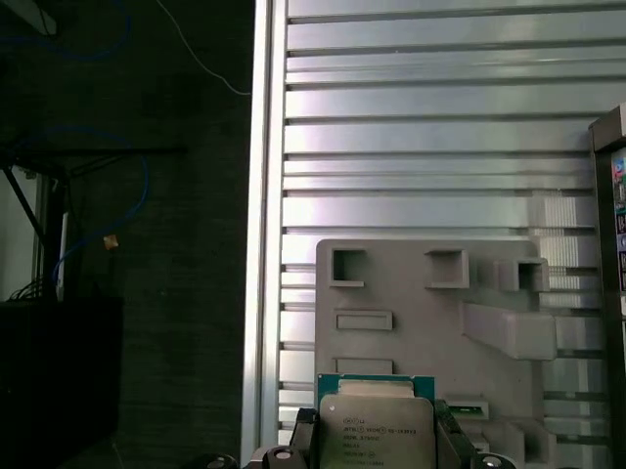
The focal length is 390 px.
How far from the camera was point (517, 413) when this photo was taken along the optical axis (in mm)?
370

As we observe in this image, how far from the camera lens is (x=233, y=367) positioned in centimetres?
126.3

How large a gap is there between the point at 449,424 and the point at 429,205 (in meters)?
0.29

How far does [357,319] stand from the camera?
1.263 feet

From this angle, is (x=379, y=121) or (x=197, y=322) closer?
(x=379, y=121)

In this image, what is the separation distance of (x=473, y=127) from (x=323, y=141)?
0.16 m

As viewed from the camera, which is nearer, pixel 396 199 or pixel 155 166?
pixel 396 199

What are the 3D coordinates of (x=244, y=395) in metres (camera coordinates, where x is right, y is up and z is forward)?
(-0.069, -0.158, 0.393)

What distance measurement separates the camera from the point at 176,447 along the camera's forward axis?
1266mm

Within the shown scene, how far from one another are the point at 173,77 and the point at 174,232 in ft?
1.83

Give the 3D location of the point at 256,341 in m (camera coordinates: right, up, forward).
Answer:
(-0.056, -0.103, 0.392)

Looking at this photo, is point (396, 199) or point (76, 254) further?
point (76, 254)

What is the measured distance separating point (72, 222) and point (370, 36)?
1.30 m

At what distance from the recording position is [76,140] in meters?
1.38

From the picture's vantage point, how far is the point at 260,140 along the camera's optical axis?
42.5cm

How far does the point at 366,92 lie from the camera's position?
1.362 ft

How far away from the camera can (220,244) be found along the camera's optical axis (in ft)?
4.27

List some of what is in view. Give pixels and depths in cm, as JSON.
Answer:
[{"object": "tray", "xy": [430, 311], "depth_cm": 38.4}, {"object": "cpu", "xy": [377, 415], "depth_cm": 14.5}]
